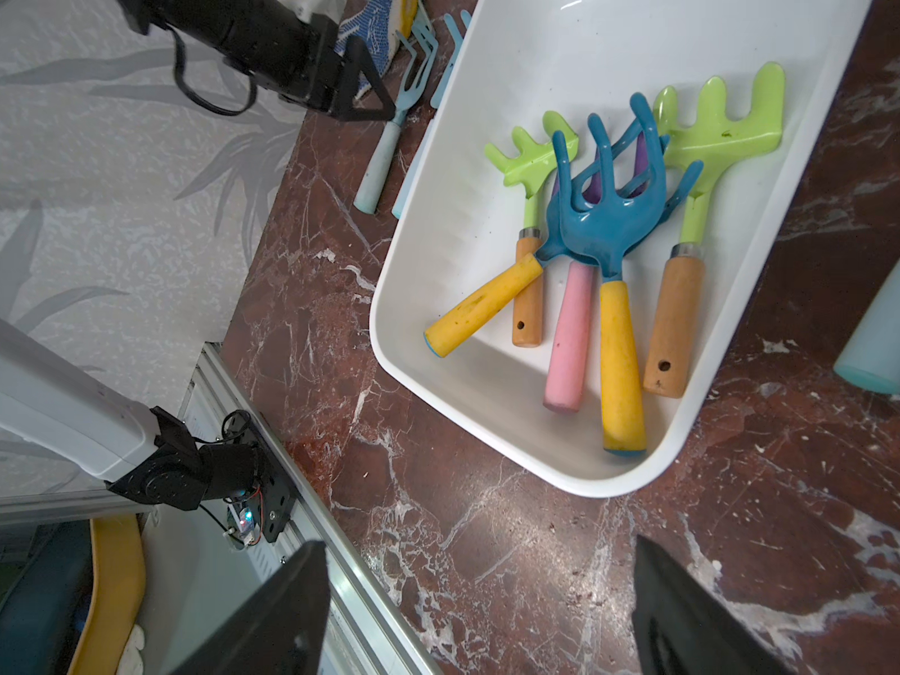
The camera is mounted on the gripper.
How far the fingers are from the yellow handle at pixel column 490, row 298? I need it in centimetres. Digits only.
20.2
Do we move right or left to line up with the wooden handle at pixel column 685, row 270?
right
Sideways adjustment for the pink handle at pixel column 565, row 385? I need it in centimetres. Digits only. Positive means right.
5.9
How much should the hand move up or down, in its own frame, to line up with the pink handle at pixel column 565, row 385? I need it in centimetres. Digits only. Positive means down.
5.3
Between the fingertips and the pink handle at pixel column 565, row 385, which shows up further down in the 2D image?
The fingertips
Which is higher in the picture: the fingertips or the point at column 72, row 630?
The fingertips
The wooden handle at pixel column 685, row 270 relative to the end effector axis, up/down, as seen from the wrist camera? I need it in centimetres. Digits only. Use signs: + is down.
-2.1
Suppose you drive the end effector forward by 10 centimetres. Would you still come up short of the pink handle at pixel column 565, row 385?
Yes
